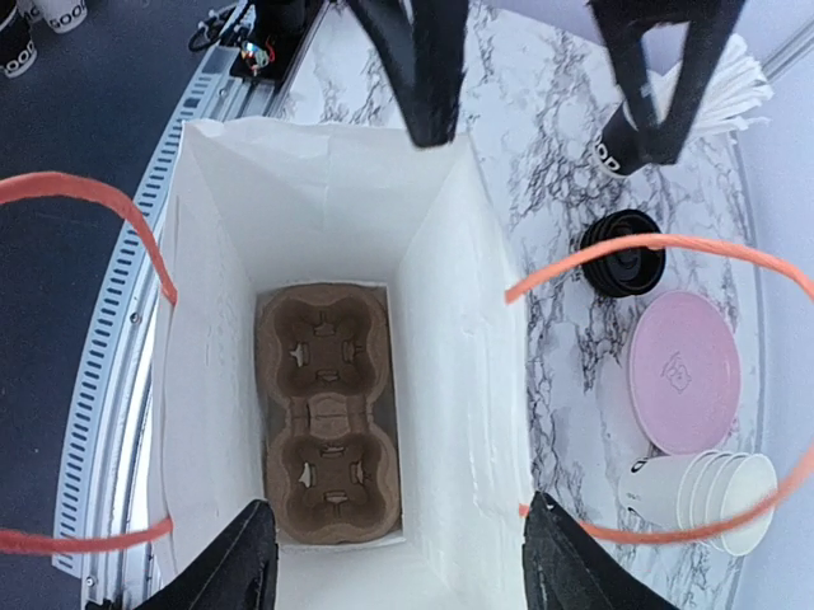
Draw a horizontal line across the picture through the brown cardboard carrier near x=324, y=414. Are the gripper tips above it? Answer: no
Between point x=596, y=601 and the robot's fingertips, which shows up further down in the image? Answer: point x=596, y=601
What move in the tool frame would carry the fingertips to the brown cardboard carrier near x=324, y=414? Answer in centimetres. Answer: 5.7 cm to the left / 14.2 cm down / 20.5 cm forward
